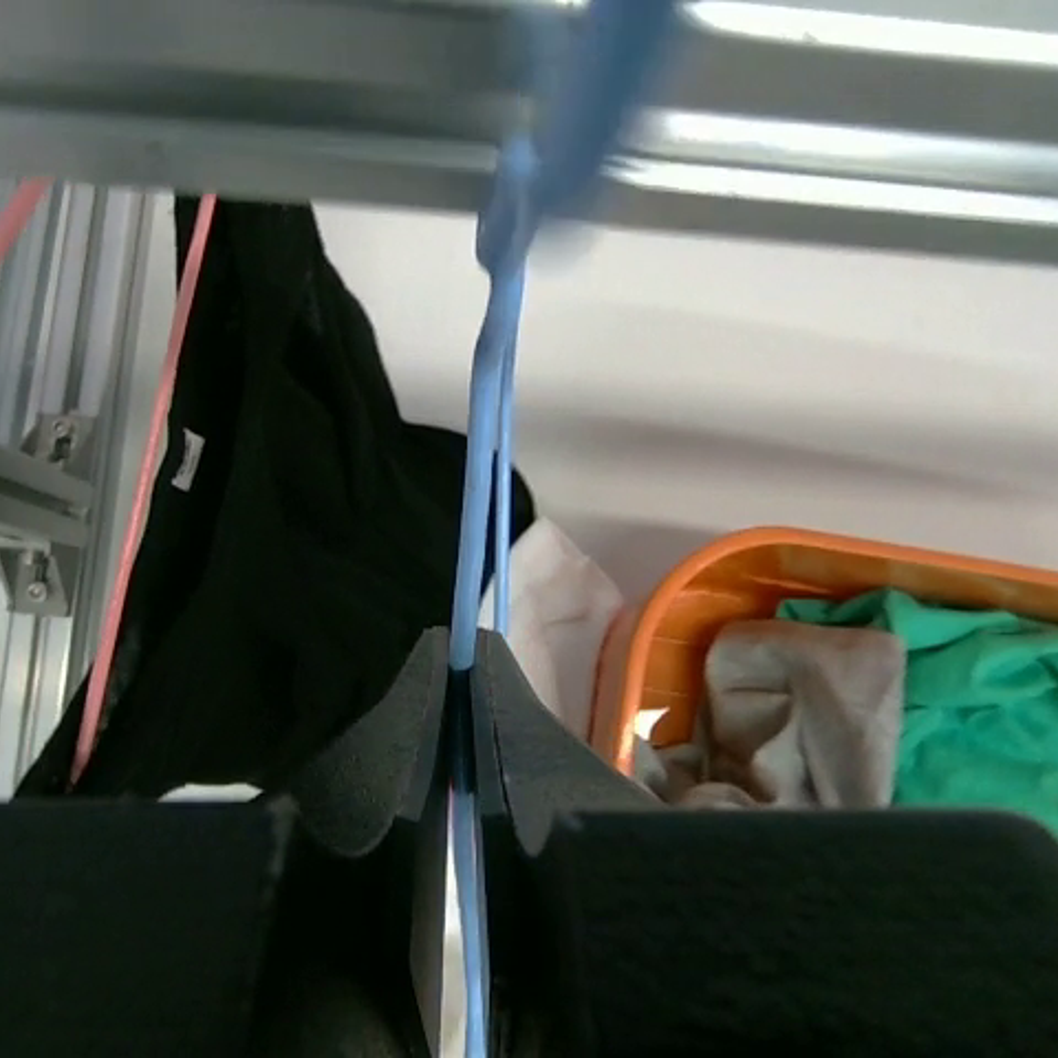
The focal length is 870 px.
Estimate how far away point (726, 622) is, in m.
0.534
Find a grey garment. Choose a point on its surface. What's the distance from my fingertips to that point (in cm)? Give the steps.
Where the fingertips would meet: at (462, 642), depth ≈ 14.9 cm
Grey garment: at (803, 710), depth ≈ 46.4 cm
Ahead = object depth − fingertip depth = 46.4 − 14.9 = 31.5 cm
Right of the fingertips ≈ 18.0 cm
Down from the fingertips ≈ 7.3 cm
Straight-line distance = √(ahead² + right² + down²) = √(31.5² + 18.0² + 7.3²) = 37.0 cm
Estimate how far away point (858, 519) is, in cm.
57.3
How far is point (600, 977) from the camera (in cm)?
3.4
